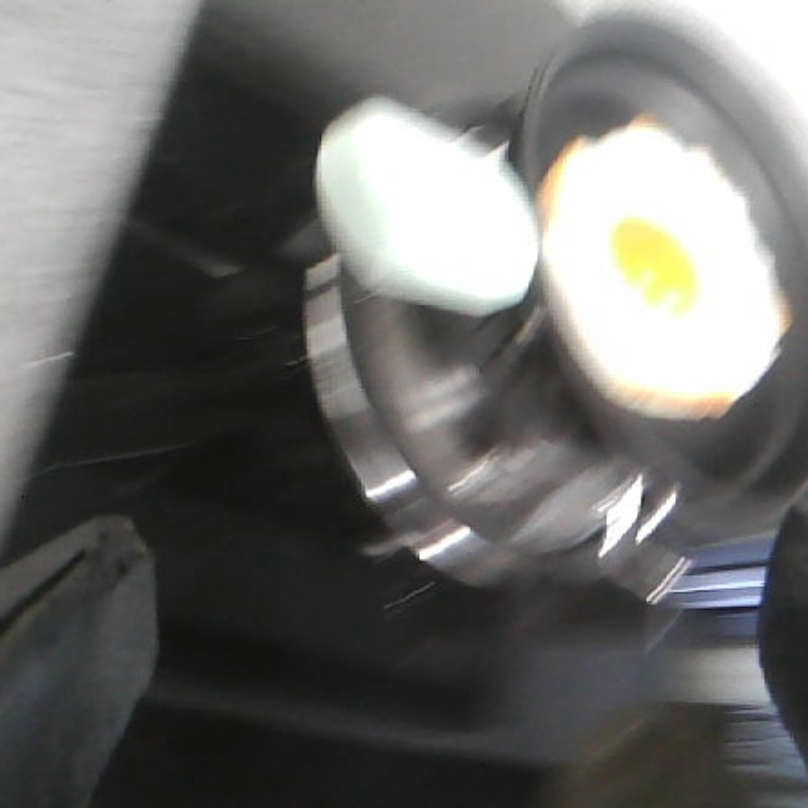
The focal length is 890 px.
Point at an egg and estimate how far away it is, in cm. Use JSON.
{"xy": [672, 313], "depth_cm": 29.0}
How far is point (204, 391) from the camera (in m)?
0.253
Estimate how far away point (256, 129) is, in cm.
28.4
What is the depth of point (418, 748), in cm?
27.9
